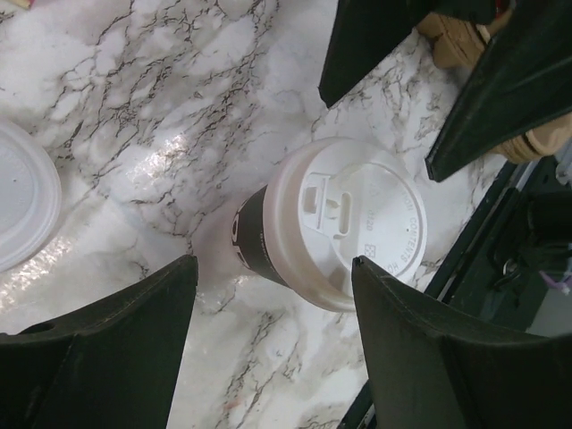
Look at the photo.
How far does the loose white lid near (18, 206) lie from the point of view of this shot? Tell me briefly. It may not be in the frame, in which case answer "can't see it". Approximately 20 cm.
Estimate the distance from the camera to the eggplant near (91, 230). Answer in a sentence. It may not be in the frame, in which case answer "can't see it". can't see it
